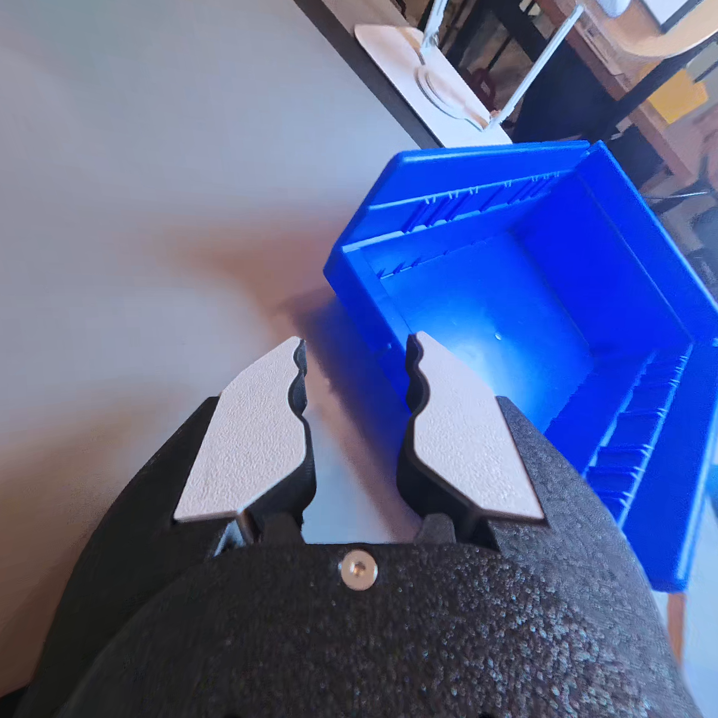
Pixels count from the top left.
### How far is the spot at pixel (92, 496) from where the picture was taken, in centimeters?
12.9

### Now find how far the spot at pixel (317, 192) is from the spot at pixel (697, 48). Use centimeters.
122.0

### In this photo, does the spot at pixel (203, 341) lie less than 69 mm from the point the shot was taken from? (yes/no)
No.

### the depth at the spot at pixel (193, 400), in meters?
0.157

